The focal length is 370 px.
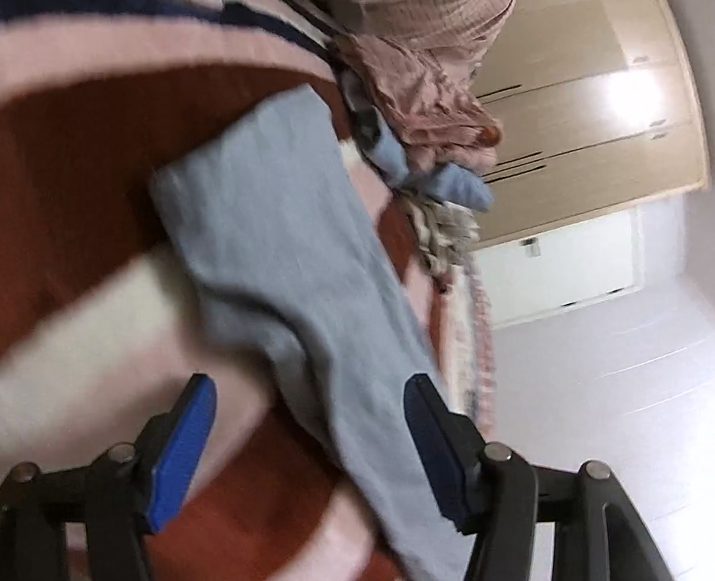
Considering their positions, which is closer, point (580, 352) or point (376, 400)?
point (376, 400)

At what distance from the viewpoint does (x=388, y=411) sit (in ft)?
0.67

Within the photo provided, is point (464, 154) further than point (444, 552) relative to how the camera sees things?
Yes

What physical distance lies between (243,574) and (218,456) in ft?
0.22

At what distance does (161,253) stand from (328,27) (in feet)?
1.89

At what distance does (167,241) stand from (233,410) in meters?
0.07

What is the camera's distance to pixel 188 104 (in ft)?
0.46

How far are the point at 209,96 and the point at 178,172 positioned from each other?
0.07 meters

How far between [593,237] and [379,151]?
300.4cm

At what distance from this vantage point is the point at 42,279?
7.8 cm

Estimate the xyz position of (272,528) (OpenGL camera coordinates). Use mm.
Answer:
(-36, -110, -140)

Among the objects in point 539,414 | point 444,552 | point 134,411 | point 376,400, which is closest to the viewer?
point 134,411

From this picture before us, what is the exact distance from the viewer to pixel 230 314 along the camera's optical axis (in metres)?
0.12

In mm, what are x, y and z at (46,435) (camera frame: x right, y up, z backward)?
(-89, -44, -72)

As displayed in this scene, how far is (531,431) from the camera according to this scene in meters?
2.15

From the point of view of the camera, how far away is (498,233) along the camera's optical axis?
2227 millimetres

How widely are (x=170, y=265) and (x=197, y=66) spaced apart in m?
0.11

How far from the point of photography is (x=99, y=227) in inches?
3.77

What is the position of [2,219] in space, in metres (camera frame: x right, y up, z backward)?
(-0.101, 0.020, -0.067)

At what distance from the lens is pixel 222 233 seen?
120mm

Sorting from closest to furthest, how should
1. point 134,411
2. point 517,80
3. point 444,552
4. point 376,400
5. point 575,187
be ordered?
point 134,411 < point 376,400 < point 444,552 < point 517,80 < point 575,187

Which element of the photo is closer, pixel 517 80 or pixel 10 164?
pixel 10 164

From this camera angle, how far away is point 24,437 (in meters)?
0.07
